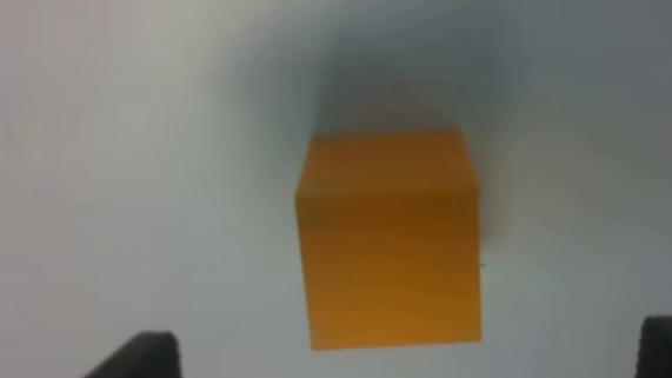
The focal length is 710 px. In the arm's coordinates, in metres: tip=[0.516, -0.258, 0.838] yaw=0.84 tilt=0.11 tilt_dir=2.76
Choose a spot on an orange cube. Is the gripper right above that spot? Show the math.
Orange cube: at (385, 203)
Where the gripper would land: (391, 259)
Gap right in the image ≈ -0.001 m
Gap up in the image ≈ 0.014 m
Image right, in the arm's axes = (cos(yaw), sin(yaw)) = (cos(0.84), sin(0.84)) = (0.667, 0.745)
Image up, in the arm's axes = (-sin(yaw), cos(yaw)) = (-0.745, 0.667)
Move = gap right × image right + gap up × image up = -0.001 × (0.667, 0.745) + 0.014 × (-0.745, 0.667) = (-0.011, 0.009) m
Target = tip + move = (0.516, -0.258) + (-0.011, 0.009) = (0.505, -0.249) m
Length of the move = √((-0.011)² + 0.009²) = 0.014 m
Lined up (within 0.02 m)? 0.014 < 0.02, so yes
